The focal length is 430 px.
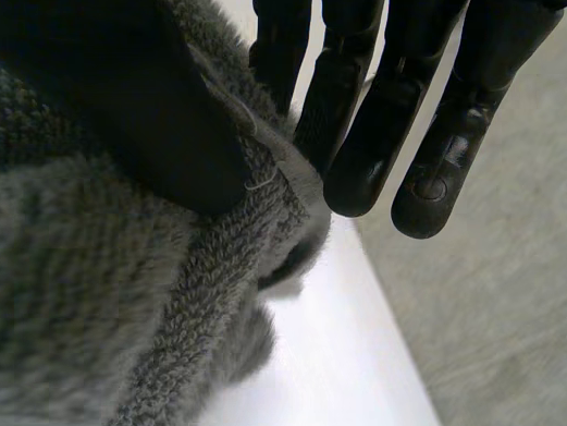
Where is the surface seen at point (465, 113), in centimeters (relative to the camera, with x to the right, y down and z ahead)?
(5.1, -2.8, 11.9)

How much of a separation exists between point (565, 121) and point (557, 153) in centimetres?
5.2

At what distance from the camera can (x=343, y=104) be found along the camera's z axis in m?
0.144

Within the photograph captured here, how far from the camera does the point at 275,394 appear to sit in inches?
10.31

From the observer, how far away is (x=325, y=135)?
0.145 meters

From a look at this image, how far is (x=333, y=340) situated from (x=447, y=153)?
0.980 ft

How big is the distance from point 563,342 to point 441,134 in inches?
19.84

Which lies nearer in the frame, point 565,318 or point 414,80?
point 414,80

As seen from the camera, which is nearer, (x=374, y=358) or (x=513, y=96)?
(x=374, y=358)

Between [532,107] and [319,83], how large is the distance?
2.095ft

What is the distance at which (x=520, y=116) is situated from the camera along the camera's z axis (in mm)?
656

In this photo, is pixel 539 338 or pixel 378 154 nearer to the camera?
pixel 378 154

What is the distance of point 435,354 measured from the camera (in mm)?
572

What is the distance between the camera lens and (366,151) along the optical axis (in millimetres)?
131

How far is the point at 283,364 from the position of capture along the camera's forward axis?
289 millimetres

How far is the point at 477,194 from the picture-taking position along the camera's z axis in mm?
642

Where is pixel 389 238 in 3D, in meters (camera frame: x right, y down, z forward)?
(0.172, 0.041, 0.696)
